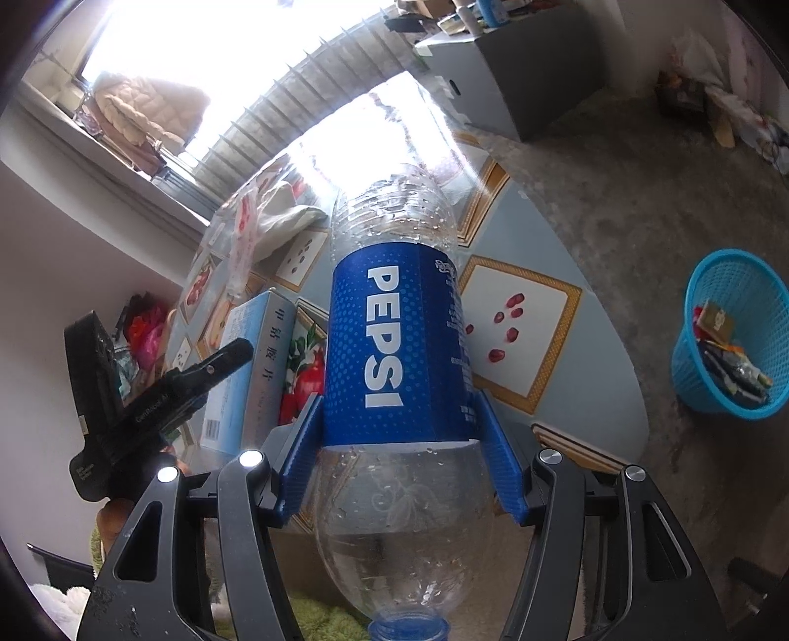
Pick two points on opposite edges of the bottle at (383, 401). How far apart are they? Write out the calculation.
True size ≈ 5.3 cm
Edge pixels: (324, 400), (470, 404)
Size in the image = √((470 − 324)² + (404 − 400)²) = 146 px
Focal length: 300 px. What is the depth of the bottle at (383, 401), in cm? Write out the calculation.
Distance from the camera = focal length × true size / size in the image = 300 × 5.3 / 146 = 10.9 cm
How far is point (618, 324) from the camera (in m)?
0.505
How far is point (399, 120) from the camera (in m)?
0.317
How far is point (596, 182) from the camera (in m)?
0.631
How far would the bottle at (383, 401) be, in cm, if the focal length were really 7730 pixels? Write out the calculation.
Distance from the camera = focal length × true size / size in the image = 7730 × 5.3 / 146 = 280.6 cm
